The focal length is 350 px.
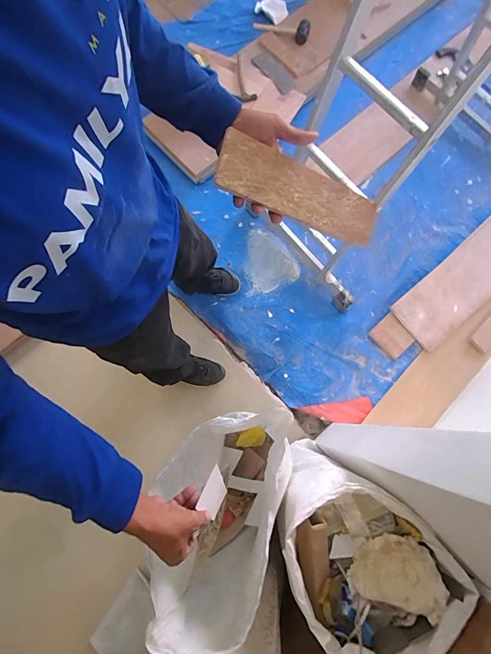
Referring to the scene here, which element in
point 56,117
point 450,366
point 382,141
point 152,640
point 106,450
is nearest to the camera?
point 56,117

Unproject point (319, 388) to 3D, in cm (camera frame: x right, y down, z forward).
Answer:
(30.2, 25.0, 140.5)

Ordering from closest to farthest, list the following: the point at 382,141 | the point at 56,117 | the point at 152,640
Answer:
the point at 56,117, the point at 152,640, the point at 382,141

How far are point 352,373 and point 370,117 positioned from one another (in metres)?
1.260

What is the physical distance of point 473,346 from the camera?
1.400 meters

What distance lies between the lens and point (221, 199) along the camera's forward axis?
1.634 metres

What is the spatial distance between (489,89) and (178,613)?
223.1 centimetres

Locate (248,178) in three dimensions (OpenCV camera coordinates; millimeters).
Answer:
(5, -220, 513)

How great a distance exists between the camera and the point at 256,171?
20.27 inches

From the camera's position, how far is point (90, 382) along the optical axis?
1334 mm

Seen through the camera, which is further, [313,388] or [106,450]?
[313,388]

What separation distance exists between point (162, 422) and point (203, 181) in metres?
1.099

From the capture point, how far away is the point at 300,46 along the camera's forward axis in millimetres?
1754

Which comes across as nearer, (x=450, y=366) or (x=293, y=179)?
(x=293, y=179)

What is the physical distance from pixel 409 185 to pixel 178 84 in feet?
4.846

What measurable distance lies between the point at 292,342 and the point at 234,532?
2.345 ft

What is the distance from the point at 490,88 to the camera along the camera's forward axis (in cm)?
159.6

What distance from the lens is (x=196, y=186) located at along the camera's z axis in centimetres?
161.4

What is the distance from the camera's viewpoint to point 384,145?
5.376ft

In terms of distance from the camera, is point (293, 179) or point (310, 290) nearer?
point (293, 179)

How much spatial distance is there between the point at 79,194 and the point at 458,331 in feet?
5.042

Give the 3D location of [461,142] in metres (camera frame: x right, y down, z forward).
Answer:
(1.034, -0.883, 1.652)

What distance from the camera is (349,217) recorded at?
0.590m
